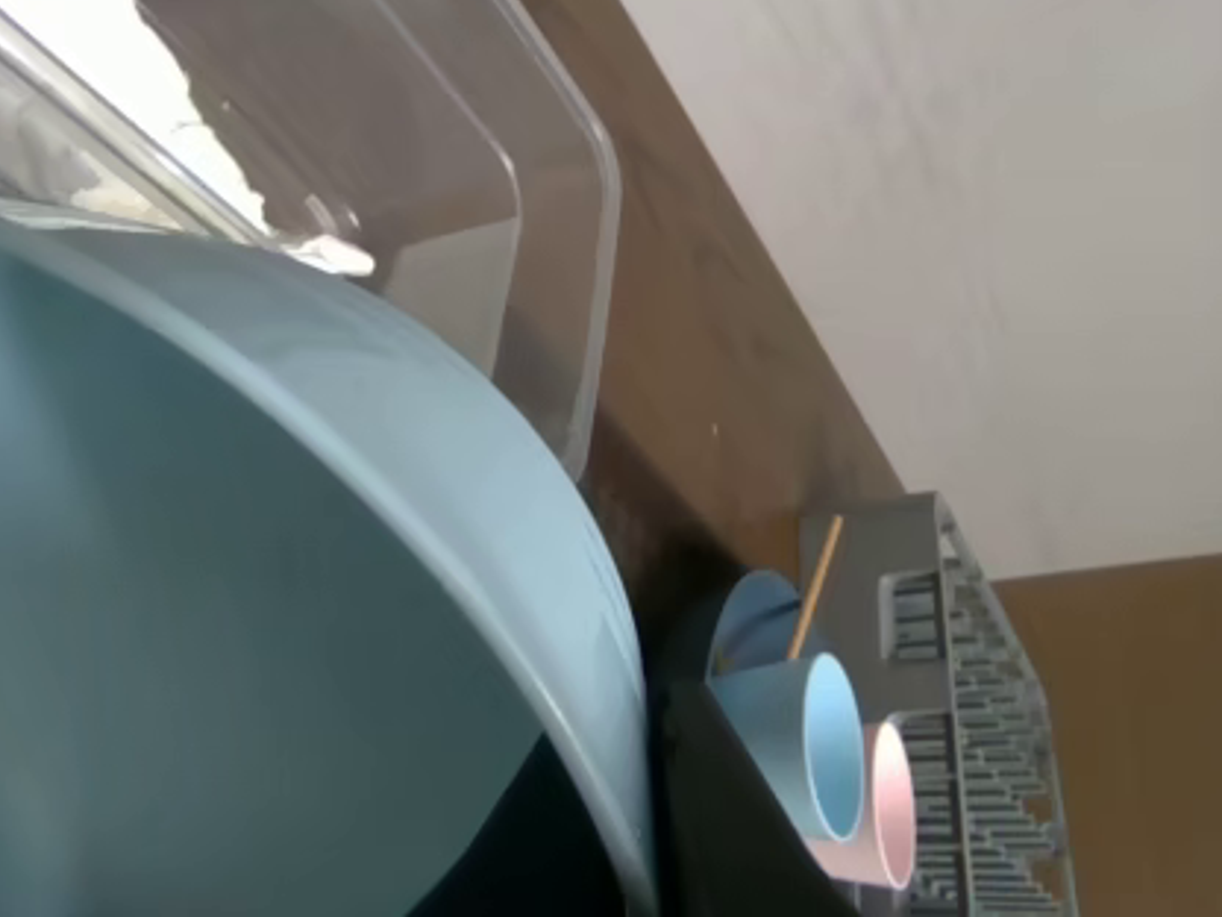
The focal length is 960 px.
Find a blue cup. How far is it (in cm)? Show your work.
Location: (788, 700)
Edge pixels: (770, 664), (854, 832)
Size in the image = sqrt((854 - 770)^2 + (832 - 664)^2) = 188 px
True size: about 8.5 cm
Distance = focal length * true size / size in the image = 960 * 8.5 / 188 = 43.4 cm
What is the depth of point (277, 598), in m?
0.105
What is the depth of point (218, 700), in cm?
10.7
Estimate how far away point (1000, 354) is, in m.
0.832
